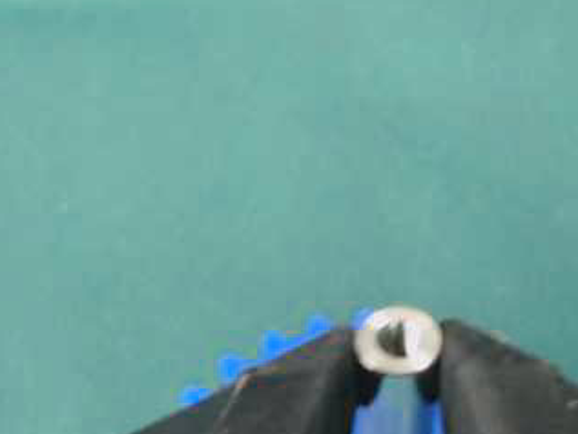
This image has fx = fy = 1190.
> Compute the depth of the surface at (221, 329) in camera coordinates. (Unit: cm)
24.6
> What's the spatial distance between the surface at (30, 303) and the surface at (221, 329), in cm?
4.0
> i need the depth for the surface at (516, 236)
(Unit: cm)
25.6
